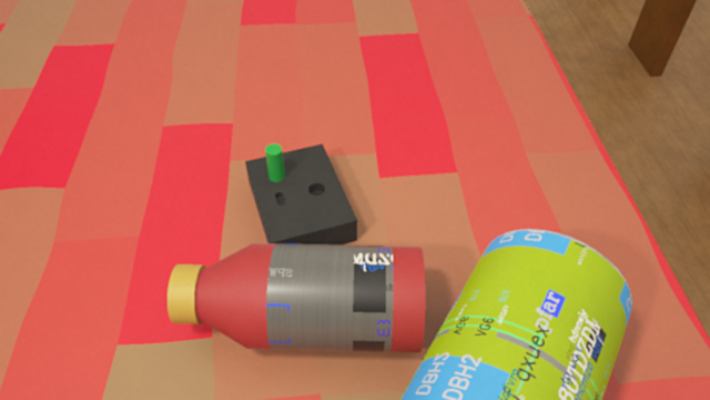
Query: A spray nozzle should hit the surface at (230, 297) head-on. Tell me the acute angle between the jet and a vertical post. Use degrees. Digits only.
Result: 45
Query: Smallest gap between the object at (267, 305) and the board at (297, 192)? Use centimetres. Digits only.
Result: 1.4
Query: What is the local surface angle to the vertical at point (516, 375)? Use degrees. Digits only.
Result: 87
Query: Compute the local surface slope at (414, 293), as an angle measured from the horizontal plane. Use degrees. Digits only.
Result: 28
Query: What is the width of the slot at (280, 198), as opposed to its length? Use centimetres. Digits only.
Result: 0.5
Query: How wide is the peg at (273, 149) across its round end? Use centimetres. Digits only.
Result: 1.0
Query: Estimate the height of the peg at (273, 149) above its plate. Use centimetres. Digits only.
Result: 2.3
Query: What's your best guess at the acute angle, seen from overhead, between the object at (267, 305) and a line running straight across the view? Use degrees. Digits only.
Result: 1
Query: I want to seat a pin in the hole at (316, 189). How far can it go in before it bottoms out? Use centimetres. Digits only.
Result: 0.7
